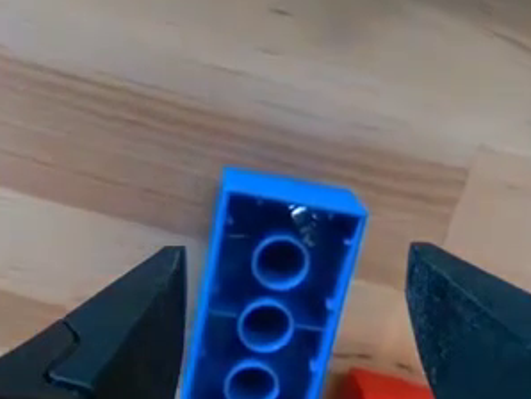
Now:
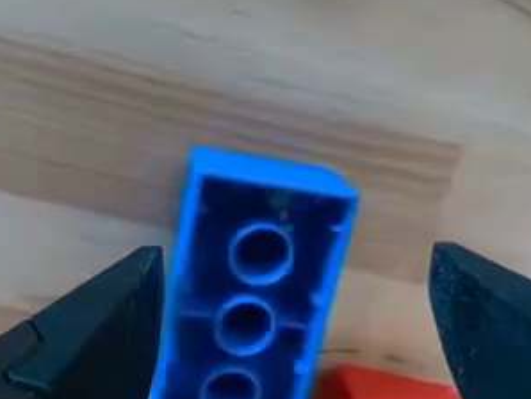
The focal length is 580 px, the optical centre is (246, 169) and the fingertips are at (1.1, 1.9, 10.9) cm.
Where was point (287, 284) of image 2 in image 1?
[303, 290]
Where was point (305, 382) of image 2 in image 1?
[319, 379]
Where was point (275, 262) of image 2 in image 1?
[293, 270]
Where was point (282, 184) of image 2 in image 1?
[300, 201]
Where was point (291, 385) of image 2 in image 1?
[306, 382]
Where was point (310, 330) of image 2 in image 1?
[325, 332]
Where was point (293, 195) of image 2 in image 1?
[309, 211]
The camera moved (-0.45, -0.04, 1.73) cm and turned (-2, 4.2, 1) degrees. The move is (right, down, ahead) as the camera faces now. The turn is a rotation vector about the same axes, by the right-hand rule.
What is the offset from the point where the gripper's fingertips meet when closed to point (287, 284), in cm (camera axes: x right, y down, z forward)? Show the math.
In image 1: (303, 290)
Lens distortion: small
With the camera's turn undone = (303, 290) rotated by (2, -4.2, -1) degrees = (262, 268)
Shift in x = 262 - 287 = -25 px
Pixels from centre = 262 - 246 = 16 px
Depth = (focal length * move right - pixels from centre * move ahead) / shift = (580 * (-0.45) - 16 * 1.73) / (-25) = (-261 - 27.68) / (-25) = -288.68 / (-25) = 11.5 cm
Right of the camera = (x - centre x) * depth / focal length = (287 - 246) * 11.5 / 580 = 0.8 cm
Down from the camera = (y - centre y) * depth / focal length = (284 - 169) * 11.5 / 580 = 2.3 cm
Offset = (right, down, depth) - fingertips = (0.8, 2.3, 11.5) - (1.1, 1.9, 10.9) = (-0.3, 0.4, 0.6) cm
Between the fingers? yes
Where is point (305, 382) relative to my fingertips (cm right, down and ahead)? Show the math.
In image 1: (319, 379)
Lens distortion: small
With the camera's turn undone = (319, 379) rotated by (2, -4.2, -1) degrees = (279, 354)
Shift in y = 354 - 382 = -28 px
Pixels from centre = 354 - 169 = 185 px
Depth = (focal length * move down - pixels from centre * move ahead) / shift = (580 * (-0.04) - 185 * 1.73) / (-28) = (-23.2 - 320.05) / (-28) = -343.25 / (-28) = 12.3 cm
Right of the camera = (x - centre x) * depth / focal length = (305 - 246) * 12.3 / 580 = 1.3 cm
Down from the camera = (y - centre y) * depth / focal length = (382 - 169) * 12.3 / 580 = 4.5 cm
Offset = (right, down, depth) - fingertips = (1.3, 4.5, 12.3) - (1.1, 1.9, 10.9) = (0.2, 2.6, 1.4) cm
Between the fingers? no
